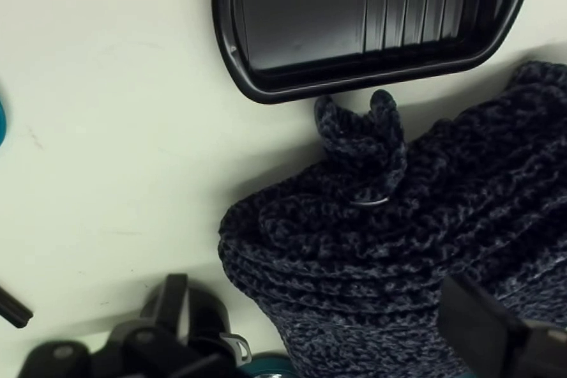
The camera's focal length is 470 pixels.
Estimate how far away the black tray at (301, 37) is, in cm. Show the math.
Physical span ≈ 23.9 cm
Edges: (220, 52), (494, 52)
Apparent span = 494 - 220 = 274 px
Distance from the camera = focal length * physical span / apparent span = 470 * 23.9 / 274 = 41.0 cm
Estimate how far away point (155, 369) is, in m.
0.103
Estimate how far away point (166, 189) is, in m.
0.491
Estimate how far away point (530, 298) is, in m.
0.413
